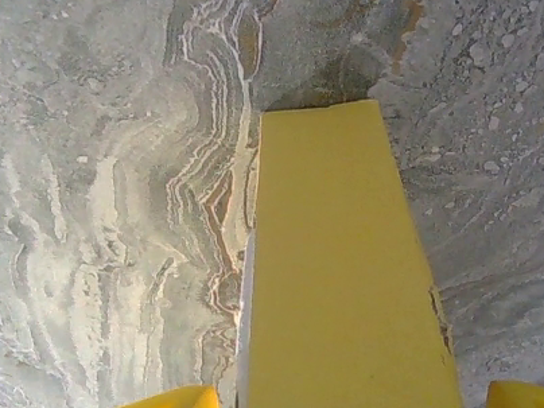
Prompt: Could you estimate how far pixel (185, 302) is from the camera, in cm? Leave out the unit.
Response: 19.6

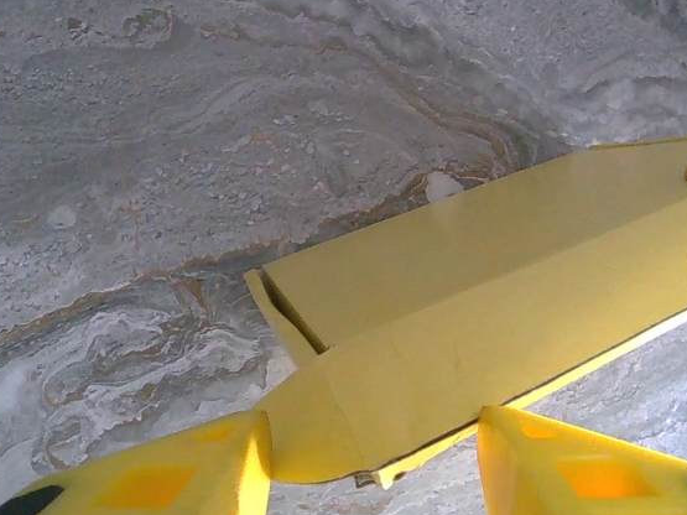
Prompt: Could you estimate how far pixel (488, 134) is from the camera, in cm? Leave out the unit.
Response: 26.3

